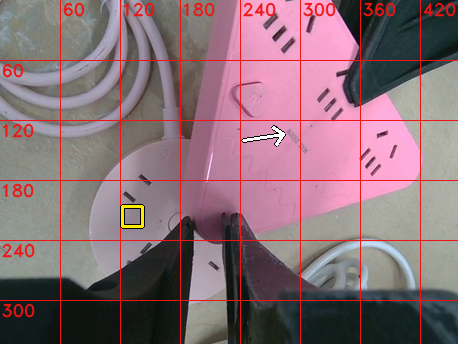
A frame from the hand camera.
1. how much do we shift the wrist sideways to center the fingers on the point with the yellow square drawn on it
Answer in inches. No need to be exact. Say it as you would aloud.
Left two inches.
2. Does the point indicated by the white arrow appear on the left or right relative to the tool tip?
Right.
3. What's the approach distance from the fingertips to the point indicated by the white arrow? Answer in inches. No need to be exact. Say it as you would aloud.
One inch.
